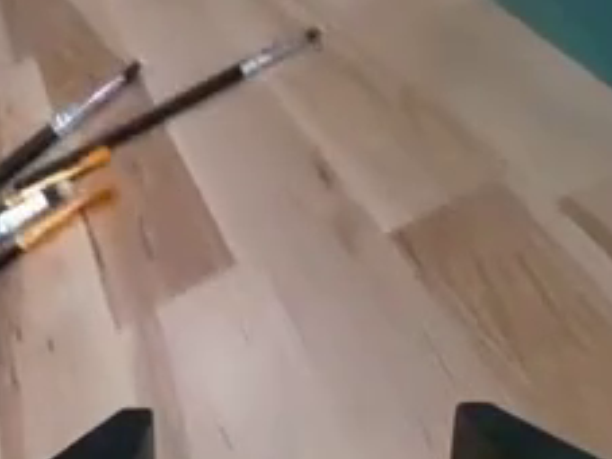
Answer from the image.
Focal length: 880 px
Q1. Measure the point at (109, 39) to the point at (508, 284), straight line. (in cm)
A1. Approximately 27.7 cm

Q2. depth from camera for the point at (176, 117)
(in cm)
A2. Approximately 36.0 cm

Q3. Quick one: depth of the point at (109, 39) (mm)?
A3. Approximately 441 mm

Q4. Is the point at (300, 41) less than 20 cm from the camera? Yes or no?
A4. No

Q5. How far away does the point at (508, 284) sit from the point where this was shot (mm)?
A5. Approximately 239 mm

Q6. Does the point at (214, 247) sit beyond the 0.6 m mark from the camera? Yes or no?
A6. No

